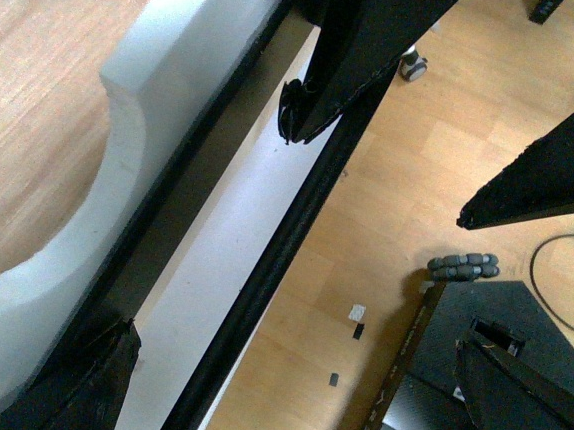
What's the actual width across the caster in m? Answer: Probably around 0.055 m.
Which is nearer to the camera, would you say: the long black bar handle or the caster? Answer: I'd say the long black bar handle.
